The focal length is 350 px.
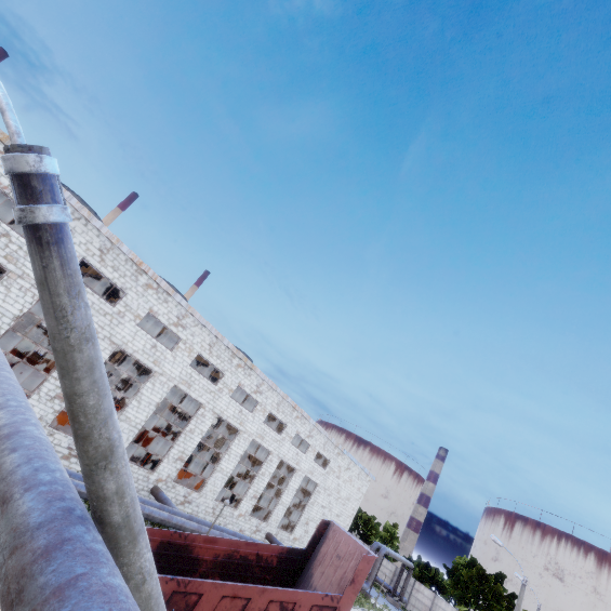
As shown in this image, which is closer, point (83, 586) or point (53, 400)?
point (83, 586)

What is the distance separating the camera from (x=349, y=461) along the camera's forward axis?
128ft

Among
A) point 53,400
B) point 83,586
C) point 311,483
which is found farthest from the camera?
point 311,483

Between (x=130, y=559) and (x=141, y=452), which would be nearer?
(x=130, y=559)

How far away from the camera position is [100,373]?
7.83 feet

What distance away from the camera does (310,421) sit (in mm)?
32457

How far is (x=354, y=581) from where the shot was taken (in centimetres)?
890

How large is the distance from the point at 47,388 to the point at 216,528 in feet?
44.0

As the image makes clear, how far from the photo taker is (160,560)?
10121mm

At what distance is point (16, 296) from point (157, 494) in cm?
1407

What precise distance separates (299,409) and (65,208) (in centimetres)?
3060

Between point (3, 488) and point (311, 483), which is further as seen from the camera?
point (311, 483)

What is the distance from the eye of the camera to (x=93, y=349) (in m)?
2.34

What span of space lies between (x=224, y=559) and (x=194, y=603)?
316cm

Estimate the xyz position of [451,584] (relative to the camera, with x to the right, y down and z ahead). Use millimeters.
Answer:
(20276, 39000, 47894)

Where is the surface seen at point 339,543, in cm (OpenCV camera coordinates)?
(104, 753, 1081)

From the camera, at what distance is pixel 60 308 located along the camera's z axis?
2.17 m

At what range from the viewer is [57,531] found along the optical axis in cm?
226

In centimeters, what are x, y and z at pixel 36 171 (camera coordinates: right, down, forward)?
(-156, -77, 199)

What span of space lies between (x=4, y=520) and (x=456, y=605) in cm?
6804

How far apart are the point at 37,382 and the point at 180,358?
45.2 ft

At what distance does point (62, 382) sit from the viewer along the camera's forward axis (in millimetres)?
2291

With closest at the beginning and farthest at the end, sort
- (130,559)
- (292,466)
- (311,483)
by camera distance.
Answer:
(130,559) < (292,466) < (311,483)
